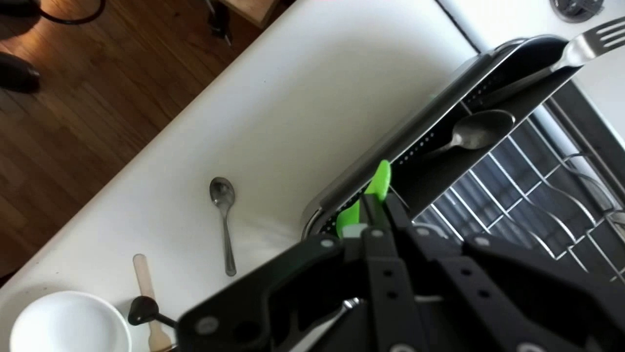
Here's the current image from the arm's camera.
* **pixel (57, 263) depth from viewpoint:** 44.5 centimeters
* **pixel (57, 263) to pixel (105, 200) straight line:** 9.9 centimeters
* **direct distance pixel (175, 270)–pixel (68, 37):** 125.3 centimeters
